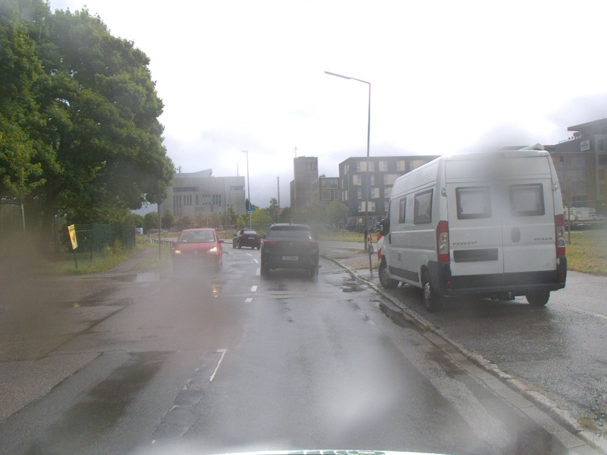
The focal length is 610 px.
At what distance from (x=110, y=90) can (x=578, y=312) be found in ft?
94.8

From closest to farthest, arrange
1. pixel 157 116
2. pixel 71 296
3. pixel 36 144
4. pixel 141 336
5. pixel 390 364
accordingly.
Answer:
pixel 141 336
pixel 71 296
pixel 390 364
pixel 36 144
pixel 157 116

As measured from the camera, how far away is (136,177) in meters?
35.0

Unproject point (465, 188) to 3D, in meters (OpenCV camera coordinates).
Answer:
(2.50, -0.58, 9.45)

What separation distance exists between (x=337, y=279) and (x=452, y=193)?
821 cm

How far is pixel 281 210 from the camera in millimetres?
17737

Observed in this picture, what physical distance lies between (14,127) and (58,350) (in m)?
18.8

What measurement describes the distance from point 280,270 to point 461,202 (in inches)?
353

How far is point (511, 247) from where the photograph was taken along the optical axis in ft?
31.2

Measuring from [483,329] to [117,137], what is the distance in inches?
1053

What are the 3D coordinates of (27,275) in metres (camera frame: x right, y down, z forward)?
(-9.35, 1.57, 20.79)

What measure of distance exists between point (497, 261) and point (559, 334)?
6.37 ft

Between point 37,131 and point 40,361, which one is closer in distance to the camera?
point 40,361

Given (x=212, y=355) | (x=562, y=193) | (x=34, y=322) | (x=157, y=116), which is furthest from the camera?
(x=157, y=116)

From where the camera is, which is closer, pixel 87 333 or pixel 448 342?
pixel 448 342

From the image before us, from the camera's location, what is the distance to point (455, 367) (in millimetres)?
9400

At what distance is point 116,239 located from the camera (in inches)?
1319

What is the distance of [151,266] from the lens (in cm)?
2457

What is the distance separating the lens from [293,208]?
1786cm

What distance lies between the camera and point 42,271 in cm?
2164

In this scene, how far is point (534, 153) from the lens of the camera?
31.5 ft

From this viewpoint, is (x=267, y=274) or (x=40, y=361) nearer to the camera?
(x=40, y=361)

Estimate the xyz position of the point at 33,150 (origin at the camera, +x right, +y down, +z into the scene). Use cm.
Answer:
(-1237, -338, 2804)
